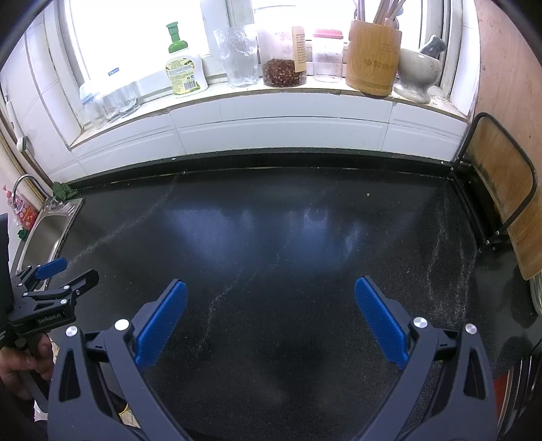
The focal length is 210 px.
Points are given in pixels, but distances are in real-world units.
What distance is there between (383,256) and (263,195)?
24.5 centimetres

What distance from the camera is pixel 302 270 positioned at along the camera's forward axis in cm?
30.5

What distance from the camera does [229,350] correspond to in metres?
0.243

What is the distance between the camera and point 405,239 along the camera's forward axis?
12.34 inches

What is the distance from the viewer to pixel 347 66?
11.17 inches

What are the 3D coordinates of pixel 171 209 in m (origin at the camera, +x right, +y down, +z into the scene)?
(-0.214, -0.026, 0.400)

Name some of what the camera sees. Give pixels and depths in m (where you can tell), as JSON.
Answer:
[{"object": "small crumb", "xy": [367, 195], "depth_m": 0.375}, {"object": "cutting board rack", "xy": [498, 189]}]

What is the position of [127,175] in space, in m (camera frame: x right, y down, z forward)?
(-0.414, -0.131, 0.476)

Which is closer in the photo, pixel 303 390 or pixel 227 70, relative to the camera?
pixel 303 390

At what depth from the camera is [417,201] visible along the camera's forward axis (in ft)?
1.175

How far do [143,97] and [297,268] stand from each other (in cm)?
53.4

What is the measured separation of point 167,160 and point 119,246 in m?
0.232

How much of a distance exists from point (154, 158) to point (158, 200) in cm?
12.3

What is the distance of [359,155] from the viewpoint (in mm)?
393

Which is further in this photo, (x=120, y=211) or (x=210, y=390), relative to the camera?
(x=120, y=211)

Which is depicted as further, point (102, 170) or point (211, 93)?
point (102, 170)

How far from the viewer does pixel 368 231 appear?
33.1 cm

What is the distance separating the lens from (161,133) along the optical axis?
389mm
